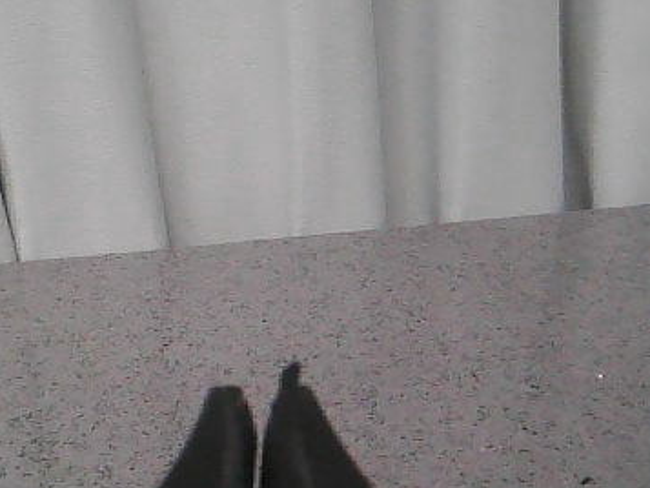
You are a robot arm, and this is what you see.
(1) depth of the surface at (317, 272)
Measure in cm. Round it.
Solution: 60 centimeters
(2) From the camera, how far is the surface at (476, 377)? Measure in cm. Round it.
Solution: 49 centimeters
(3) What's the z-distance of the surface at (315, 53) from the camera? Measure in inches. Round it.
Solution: 23 inches
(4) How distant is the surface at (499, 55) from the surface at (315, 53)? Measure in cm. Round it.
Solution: 13 centimeters
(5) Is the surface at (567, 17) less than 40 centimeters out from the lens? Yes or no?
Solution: no
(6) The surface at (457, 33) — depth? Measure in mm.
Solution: 604 millimeters
